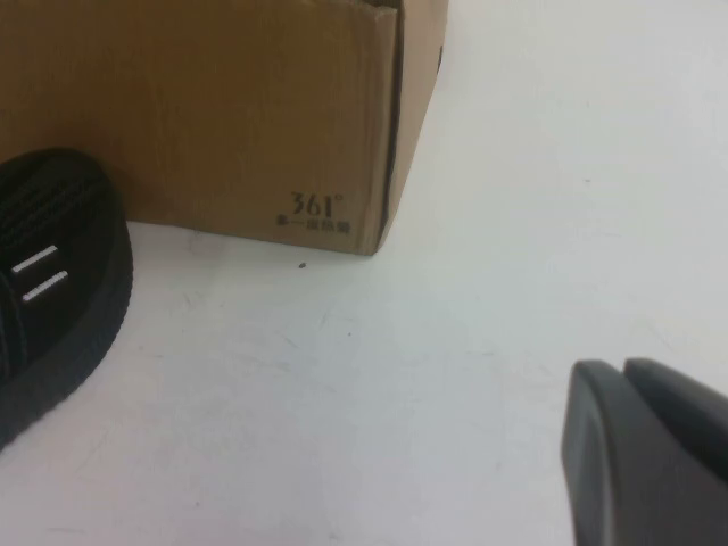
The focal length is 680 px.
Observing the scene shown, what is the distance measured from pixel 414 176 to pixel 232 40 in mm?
160

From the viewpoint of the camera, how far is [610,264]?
0.36m

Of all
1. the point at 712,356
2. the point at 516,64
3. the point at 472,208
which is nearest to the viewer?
the point at 712,356

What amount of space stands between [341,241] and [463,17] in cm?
36.3

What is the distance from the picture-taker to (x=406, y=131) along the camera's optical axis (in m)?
0.35

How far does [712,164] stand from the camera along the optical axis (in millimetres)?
440

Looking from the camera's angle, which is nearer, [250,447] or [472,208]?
[250,447]

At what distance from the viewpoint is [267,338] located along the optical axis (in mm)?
309

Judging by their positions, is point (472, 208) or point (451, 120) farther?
point (451, 120)

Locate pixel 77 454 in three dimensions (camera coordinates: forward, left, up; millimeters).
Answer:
(259, 104, -65)

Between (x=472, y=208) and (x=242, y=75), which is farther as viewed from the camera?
(x=472, y=208)

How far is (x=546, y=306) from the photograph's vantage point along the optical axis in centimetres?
33.2

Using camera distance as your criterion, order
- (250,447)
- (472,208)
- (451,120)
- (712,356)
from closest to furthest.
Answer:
(250,447)
(712,356)
(472,208)
(451,120)

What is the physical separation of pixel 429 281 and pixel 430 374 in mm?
62

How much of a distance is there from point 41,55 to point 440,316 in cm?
21.8

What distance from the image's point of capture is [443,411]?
11.08 inches

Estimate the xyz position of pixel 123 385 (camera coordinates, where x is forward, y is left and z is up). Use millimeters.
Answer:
(285, 96, -43)

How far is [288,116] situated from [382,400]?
13.2 cm

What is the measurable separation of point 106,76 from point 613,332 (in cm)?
26.1

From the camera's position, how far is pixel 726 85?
20.89 inches

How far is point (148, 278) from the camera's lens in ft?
1.10

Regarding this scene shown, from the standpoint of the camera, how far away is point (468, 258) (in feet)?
1.17

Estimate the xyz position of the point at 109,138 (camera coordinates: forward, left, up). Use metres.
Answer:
(0.336, 0.119, 0.070)
